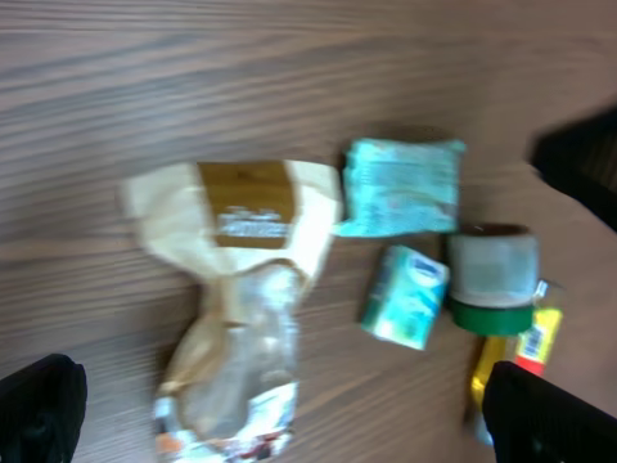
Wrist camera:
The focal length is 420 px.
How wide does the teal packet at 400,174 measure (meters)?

Roughly 0.071 meters.

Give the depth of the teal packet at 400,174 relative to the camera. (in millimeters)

Roughly 324 millimeters.

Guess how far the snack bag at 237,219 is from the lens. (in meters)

Roughly 0.252 meters.

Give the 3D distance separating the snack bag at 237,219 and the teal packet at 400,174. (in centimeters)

Roughly 14.5 centimeters.

